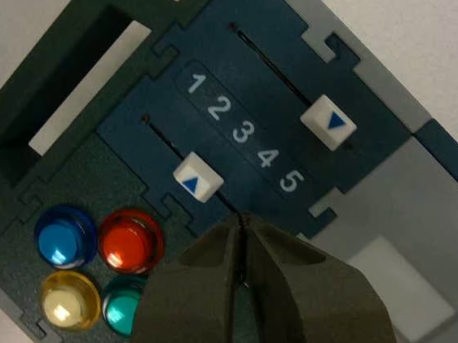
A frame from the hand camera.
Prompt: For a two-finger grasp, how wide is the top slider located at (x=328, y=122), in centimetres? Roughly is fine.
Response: 2 cm

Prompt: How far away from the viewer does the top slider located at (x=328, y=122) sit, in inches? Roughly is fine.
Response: 5 in

